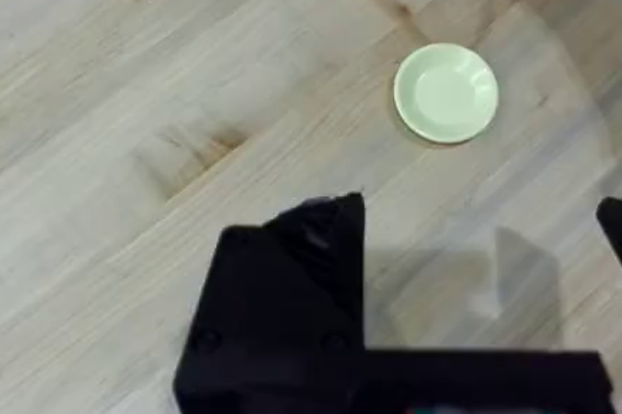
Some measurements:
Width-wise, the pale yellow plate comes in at 78 millimeters.
